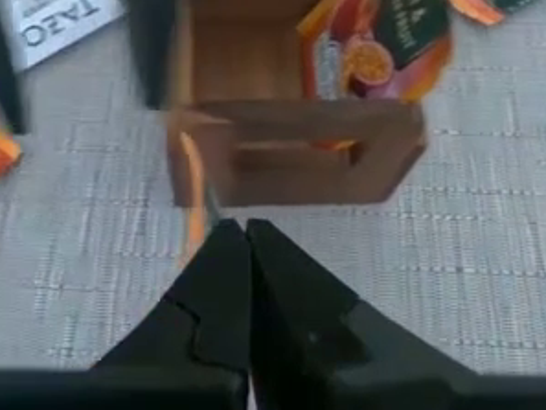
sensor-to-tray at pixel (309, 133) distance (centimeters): 17
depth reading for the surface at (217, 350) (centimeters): 6
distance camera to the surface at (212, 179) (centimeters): 20
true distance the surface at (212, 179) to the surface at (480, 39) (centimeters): 14
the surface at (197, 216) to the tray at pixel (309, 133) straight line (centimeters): 6
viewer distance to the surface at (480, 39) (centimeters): 26
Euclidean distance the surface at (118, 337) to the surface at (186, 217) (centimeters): 5
